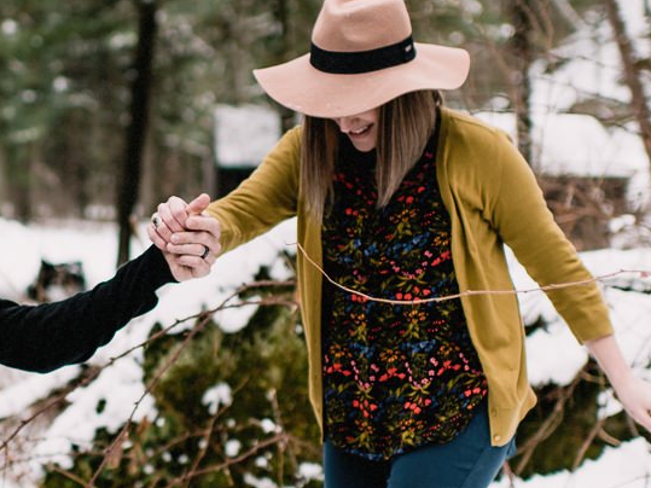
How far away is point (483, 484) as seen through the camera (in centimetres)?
217

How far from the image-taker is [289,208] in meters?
2.40

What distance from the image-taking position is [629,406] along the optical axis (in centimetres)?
216

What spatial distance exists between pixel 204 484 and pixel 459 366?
1926mm

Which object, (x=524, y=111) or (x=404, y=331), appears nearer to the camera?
(x=404, y=331)

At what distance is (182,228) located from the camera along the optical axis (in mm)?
2017

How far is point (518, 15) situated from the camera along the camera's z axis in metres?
7.91

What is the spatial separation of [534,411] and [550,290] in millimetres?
2035

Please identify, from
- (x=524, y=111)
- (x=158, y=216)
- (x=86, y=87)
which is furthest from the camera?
(x=86, y=87)

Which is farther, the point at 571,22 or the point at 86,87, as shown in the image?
the point at 86,87

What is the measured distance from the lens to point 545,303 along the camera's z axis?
419 centimetres

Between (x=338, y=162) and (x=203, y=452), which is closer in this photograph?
(x=338, y=162)

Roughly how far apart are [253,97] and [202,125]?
19.0 feet

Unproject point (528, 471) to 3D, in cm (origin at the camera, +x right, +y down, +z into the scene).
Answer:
(82, 96, 392)

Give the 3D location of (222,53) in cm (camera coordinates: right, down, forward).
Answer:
(-224, -408, 1871)

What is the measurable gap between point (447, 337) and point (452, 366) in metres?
0.07

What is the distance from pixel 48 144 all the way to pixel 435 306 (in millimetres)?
28601

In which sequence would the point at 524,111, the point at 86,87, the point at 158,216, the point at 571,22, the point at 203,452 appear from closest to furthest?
the point at 158,216
the point at 203,452
the point at 524,111
the point at 571,22
the point at 86,87

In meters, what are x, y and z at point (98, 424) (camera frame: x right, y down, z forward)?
(-1.01, 0.81, 3.77)

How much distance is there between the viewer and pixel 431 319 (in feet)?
7.08

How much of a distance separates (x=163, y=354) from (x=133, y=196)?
9.39 meters

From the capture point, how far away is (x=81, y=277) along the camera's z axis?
31.2 ft

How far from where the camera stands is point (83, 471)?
3.63 metres
